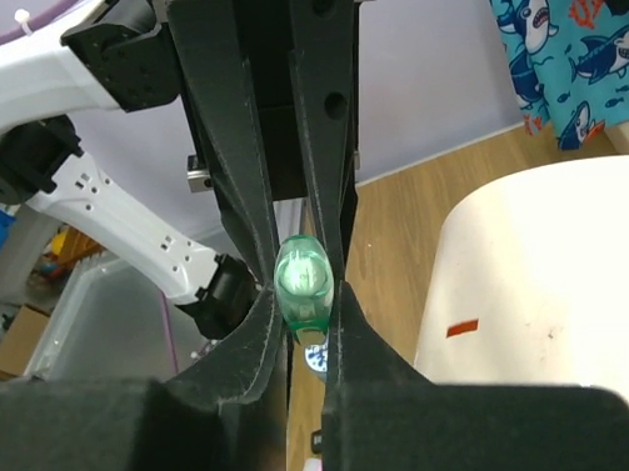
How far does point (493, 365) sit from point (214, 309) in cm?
38.8

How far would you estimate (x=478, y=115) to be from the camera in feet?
2.41

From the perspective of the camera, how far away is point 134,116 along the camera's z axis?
768 millimetres

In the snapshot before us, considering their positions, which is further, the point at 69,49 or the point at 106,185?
the point at 106,185

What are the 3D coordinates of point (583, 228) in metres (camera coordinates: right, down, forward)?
(0.142, -0.004, 0.252)

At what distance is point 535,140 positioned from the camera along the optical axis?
2.133 ft

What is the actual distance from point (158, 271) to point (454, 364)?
38.0cm

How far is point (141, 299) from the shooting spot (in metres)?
0.89

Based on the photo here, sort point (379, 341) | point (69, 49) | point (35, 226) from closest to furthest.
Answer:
point (379, 341) → point (69, 49) → point (35, 226)

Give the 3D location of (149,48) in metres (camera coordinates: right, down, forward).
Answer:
(-0.088, -0.100, 0.262)

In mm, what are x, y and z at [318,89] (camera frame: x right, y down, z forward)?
(1, -50, 166)

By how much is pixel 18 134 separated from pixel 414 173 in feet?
1.67

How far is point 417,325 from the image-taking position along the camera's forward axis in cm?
56.5

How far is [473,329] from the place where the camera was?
0.26 m

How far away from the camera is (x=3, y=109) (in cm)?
37.8

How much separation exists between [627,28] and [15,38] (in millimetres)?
529

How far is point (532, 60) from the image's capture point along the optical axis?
1.531ft

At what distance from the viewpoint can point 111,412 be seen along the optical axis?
40mm

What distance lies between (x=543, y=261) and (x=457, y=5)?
48.1 centimetres

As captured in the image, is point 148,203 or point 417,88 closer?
point 417,88

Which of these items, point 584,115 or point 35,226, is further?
point 35,226

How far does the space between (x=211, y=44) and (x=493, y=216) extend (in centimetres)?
20.7

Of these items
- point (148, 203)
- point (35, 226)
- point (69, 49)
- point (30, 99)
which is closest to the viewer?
point (69, 49)
